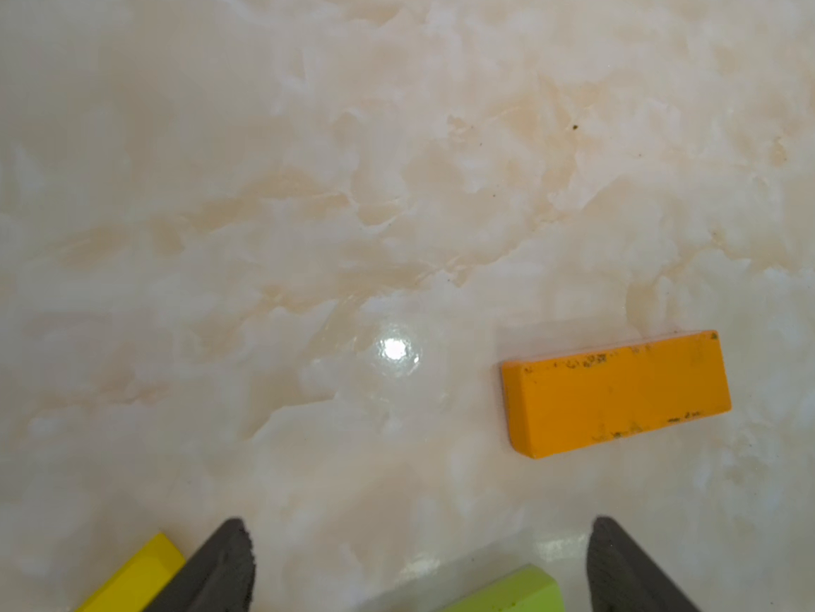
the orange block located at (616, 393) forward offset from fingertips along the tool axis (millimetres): 65
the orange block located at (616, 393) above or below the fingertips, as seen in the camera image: above
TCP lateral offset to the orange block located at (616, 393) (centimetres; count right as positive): 6.6
